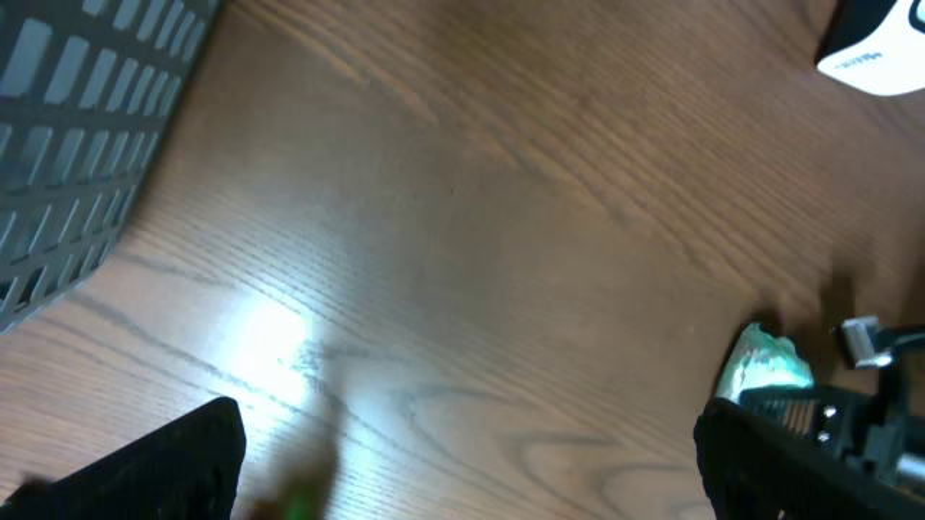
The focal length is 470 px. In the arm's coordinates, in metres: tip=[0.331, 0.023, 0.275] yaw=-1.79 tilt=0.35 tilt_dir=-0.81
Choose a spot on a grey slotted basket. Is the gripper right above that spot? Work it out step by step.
Grey slotted basket: at (97, 55)
Where the gripper would land: (392, 243)
Offset right in the picture ≈ -0.127 m
Offset up in the picture ≈ 0.099 m
Picture right, in the arm's axes = (cos(yaw), sin(yaw)) = (cos(-1.79), sin(-1.79)) = (-0.217, -0.976)
Picture up, in the arm's axes = (-sin(yaw), cos(yaw)) = (0.976, -0.217)
Move = offset right * picture right + offset up * picture up = -0.127 * (-0.217, -0.976) + 0.099 * (0.976, -0.217) = (0.124, 0.102) m
New position = tip + move = (0.331, 0.023) + (0.124, 0.102) = (0.455, 0.125) m
Length of the move = sqrt(0.124^2 + 0.102^2) = 0.161 m
Lined up (within 0.02 m)? 0.161 >= 0.02, so no
